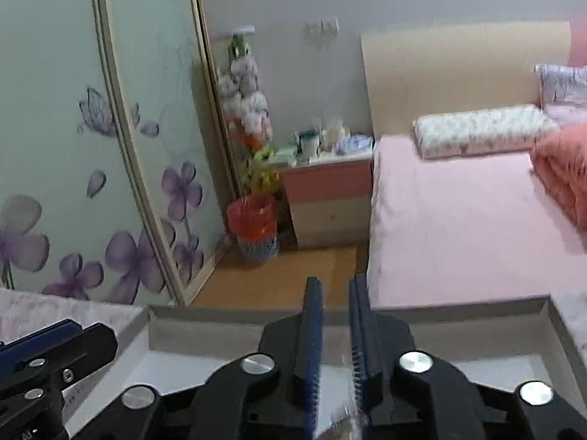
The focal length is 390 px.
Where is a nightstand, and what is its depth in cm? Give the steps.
Location: (330, 188)
Endpoints: (325, 154), (337, 245)
Span in pixels = sqrt((337 - 325)**2 + (245 - 154)**2) = 92 px
Actual span ~ 47.0 cm
Distance from the camera = focal length * actual span / span in pixels = 390 * 47.0 / 92 = 199.2 cm
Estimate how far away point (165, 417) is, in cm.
6.5
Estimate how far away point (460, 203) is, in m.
1.211
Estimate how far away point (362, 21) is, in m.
1.946
